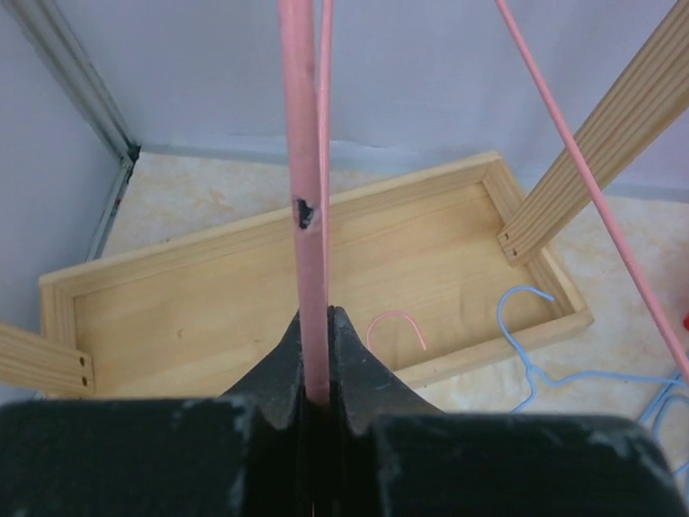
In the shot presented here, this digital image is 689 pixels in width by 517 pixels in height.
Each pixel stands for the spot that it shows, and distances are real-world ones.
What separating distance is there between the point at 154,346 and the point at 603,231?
1.859 ft

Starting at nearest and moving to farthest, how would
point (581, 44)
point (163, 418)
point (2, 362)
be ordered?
point (163, 418) → point (2, 362) → point (581, 44)

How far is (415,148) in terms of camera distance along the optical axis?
2.125 ft

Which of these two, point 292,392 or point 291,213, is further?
point 291,213

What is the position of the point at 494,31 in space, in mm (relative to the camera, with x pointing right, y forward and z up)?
(154, 481, 232)

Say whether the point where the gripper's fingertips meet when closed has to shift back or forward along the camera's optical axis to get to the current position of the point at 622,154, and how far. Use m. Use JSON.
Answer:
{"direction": "forward", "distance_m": 0.208}

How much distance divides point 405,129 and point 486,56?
142mm

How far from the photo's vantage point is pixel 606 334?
540mm

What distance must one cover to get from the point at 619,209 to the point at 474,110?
0.230 metres

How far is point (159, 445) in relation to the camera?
31 millimetres

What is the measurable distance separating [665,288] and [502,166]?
0.785ft

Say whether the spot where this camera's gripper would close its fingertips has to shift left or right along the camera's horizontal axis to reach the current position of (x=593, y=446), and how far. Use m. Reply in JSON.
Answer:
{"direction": "right", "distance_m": 0.024}

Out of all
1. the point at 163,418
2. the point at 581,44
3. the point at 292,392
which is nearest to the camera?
the point at 163,418

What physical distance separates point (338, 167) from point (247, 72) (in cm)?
17.5

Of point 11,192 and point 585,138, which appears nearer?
point 585,138

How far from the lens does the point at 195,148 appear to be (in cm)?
66.5

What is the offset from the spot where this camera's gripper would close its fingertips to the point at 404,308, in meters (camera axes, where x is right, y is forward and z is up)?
(0.076, 0.399, -0.039)

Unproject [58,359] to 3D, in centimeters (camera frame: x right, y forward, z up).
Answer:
(-28.6, 44.9, -10.1)

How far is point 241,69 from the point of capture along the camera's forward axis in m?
0.550

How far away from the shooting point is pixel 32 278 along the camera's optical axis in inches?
20.76

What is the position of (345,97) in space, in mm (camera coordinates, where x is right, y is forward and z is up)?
(0, 577, 200)

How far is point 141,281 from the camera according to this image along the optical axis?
1.840 ft

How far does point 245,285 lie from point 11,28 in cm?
36.8

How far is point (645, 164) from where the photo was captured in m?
0.615

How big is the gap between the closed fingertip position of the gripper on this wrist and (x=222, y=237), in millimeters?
423

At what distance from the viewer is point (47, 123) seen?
53.1cm
